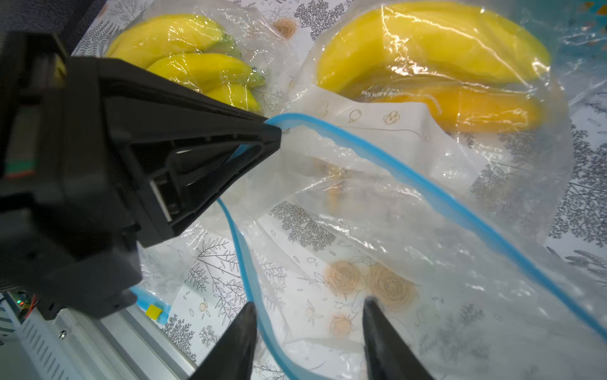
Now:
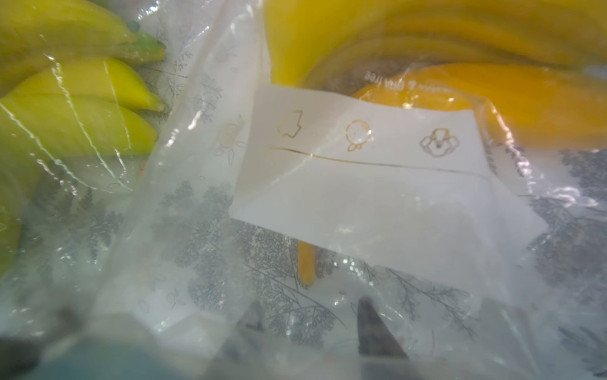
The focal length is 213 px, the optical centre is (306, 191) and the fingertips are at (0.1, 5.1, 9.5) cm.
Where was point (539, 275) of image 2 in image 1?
[478, 207]
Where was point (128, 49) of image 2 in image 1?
[248, 79]
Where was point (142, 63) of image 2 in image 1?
[252, 87]
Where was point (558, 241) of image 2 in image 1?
[492, 187]
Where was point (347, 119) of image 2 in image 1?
[351, 109]
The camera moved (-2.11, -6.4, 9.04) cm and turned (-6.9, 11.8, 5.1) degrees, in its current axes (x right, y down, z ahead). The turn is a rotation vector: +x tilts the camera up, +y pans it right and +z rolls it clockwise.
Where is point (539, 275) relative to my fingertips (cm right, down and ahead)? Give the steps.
In image 1: (478, 207)
Lens distortion: small
Corrected for the turn = (478, 207) rotated by (6.9, -11.8, -5.1) degrees = (415, 169)
Shift in x = 415 - 539 = -124 px
Pixels from centre = 415 - 306 = 109 px
Depth = (focal length * move right - pixels from centre * move ahead) / shift = (213 * (-2.11) - 109 * 9.04) / (-124) = (-449.43 - 985.36) / (-124) = -1434.79 / (-124) = 11.6 cm
Right of the camera: about 12.8 cm
Down from the camera: about 4.3 cm
From the fingertips = (right, down, depth) - fingertips = (12.8, 4.3, 11.6) - (0.1, 5.1, 9.5) = (12.7, -0.8, 2.1) cm
Is that point where the fingertips would close? no
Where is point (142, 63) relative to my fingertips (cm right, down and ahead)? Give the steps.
In image 1: (252, 87)
Lens distortion: small
Corrected for the turn = (252, 87) rotated by (6.9, -11.8, -5.1) degrees = (184, 50)
Shift in x = 184 - 142 = 42 px
Pixels from centre = 184 - 306 = -122 px
Depth = (focal length * move right - pixels from centre * move ahead) / shift = (213 * (-2.11) - (-122) * 9.04) / 42 = (-449.43 - (-1102.88)) / 42 = 653.45 / 42 = 15.6 cm
Right of the camera: about -12.1 cm
Down from the camera: about -8.8 cm
From the fingertips = (right, down, depth) - fingertips = (-12.1, -8.8, 15.6) - (0.1, 5.1, 9.5) = (-12.2, -13.9, 6.1) cm
Is that point where the fingertips would close? no
